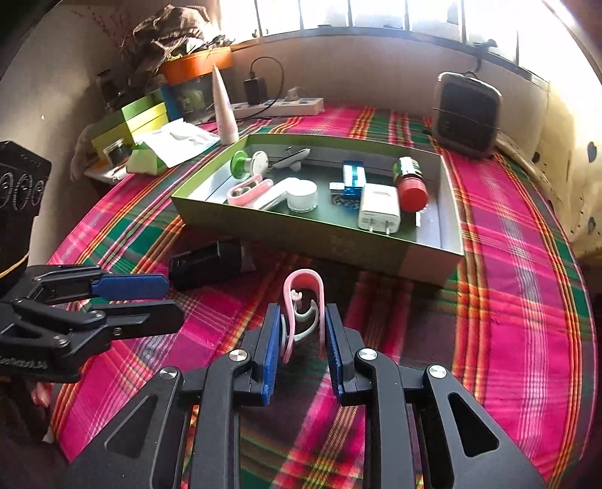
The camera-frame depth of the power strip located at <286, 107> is 42.4 cm.
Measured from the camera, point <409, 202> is 18.2 cm away.
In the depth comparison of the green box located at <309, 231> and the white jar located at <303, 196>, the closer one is the green box.
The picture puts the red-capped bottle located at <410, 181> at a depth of 17.8 cm.
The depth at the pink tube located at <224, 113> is 30.7 cm.
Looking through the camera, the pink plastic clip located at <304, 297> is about 13.0 cm away.
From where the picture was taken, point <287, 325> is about 11.3 cm away.
